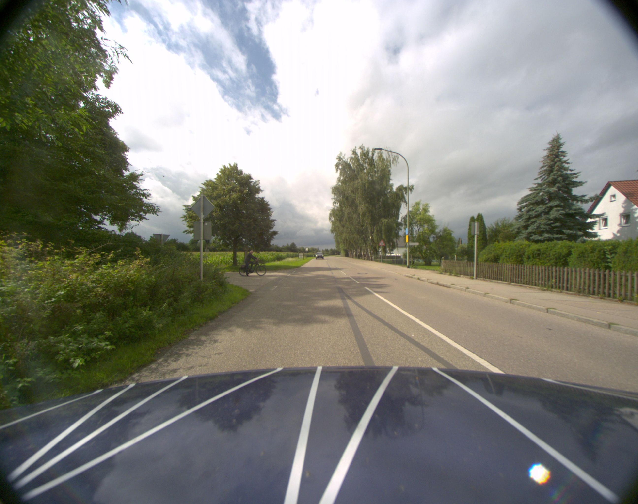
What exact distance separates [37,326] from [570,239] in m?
30.6

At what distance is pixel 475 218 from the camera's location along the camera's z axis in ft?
95.6

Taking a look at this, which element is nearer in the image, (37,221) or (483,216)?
(37,221)

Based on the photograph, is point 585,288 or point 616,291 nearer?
point 616,291

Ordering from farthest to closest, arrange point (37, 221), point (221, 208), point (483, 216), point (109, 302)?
point (483, 216) → point (221, 208) → point (37, 221) → point (109, 302)

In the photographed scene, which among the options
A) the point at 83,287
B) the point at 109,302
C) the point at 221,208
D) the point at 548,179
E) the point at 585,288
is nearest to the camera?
the point at 83,287

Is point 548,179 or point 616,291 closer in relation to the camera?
point 616,291

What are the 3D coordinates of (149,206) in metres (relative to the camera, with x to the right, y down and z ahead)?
(-7.65, -2.15, 10.02)

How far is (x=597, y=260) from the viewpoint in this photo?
756cm

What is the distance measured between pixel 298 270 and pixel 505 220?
32505mm

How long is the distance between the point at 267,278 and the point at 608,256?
594 inches

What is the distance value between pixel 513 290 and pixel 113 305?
1207cm

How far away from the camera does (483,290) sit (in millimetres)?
8697

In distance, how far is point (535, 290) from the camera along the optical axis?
8.29 m

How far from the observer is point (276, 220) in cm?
2465

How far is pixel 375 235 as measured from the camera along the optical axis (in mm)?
31604

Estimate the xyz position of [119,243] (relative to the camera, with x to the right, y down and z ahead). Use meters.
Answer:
(-7.51, -0.42, 8.38)

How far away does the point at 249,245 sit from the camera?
77.4ft

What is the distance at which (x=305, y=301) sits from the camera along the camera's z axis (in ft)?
26.0

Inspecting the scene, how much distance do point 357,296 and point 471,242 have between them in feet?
91.0

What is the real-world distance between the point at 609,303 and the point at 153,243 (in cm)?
1792

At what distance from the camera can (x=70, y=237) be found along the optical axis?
22.2 feet

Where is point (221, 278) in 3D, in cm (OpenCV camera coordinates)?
(-375, 90, 850)
